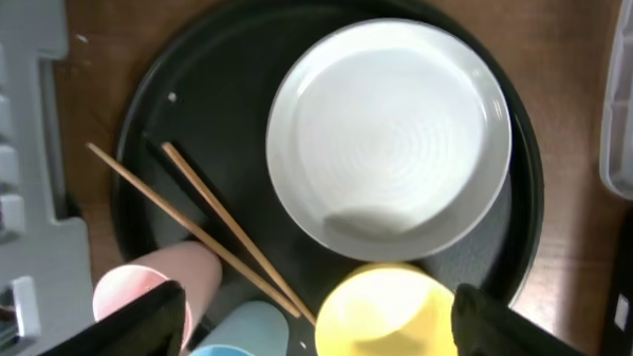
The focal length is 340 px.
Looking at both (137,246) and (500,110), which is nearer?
(500,110)

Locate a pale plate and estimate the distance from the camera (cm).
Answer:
(388, 138), 28.2 cm

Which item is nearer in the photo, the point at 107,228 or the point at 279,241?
the point at 279,241

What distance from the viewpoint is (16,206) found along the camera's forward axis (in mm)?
279

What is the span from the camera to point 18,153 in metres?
0.28

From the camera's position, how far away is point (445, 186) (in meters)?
0.28

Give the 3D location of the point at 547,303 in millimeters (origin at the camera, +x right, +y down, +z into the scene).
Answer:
(198, 108, 292)

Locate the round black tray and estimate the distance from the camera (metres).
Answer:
(193, 102), 0.303 metres

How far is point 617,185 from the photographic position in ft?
0.86

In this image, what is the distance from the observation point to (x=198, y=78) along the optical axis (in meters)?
0.30

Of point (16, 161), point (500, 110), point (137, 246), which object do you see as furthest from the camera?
point (137, 246)

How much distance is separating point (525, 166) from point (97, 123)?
374 mm

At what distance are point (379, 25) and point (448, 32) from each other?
5.1 centimetres

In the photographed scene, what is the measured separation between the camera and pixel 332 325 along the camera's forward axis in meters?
0.29

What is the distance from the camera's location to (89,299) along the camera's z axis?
351mm

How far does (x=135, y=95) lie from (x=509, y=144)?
302 millimetres

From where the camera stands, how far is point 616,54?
0.821 feet

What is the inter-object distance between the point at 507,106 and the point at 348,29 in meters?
0.13

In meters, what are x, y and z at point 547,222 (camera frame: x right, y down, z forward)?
(0.191, 0.037, 0.281)
